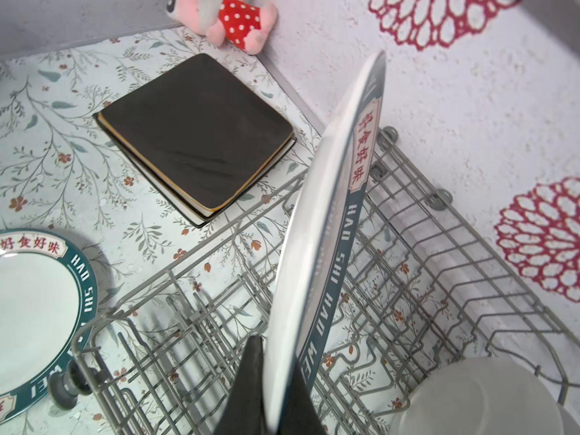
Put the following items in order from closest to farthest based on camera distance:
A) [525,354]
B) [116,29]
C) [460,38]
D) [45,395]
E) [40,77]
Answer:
[45,395] < [460,38] < [40,77] < [525,354] < [116,29]

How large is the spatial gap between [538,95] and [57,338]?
57.6cm

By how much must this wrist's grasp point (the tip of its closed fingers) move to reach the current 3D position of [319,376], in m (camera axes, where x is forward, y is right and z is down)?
(0.227, 0.045, 0.142)

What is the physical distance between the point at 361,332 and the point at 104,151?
44.7 centimetres

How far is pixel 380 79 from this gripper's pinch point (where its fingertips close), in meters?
0.111

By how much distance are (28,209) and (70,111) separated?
0.507 feet

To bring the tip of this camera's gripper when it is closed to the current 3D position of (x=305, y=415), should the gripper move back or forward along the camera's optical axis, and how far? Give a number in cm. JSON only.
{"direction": "back", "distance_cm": 3.5}

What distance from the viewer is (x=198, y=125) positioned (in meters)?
0.338

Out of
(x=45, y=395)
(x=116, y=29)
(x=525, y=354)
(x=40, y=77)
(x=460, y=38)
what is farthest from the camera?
(x=116, y=29)

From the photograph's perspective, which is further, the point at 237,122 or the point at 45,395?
the point at 237,122

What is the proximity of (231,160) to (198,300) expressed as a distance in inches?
7.02

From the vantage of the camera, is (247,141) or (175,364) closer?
(175,364)

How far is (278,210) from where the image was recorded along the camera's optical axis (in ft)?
1.275

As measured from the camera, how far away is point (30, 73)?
340 mm

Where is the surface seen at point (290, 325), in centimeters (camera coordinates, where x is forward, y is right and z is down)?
(7.2, 0.0, 2.9)

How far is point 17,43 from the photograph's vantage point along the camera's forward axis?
0.383 metres

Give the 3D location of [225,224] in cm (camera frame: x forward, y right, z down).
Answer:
(35.5, -9.7, 0.9)

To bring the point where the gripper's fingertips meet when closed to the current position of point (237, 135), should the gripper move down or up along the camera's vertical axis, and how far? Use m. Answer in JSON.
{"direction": "up", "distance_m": 0.163}

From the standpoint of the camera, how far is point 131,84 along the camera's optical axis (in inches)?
15.35

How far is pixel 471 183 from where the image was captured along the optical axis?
1.250 feet

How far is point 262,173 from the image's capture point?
358 mm

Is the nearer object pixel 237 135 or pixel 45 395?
pixel 45 395

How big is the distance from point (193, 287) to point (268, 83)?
393mm

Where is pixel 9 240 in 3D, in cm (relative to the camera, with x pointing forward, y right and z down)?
(25.1, -31.9, 2.5)

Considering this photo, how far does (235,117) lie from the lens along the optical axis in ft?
1.193

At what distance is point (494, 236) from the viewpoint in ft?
1.295

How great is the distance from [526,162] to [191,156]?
0.424m
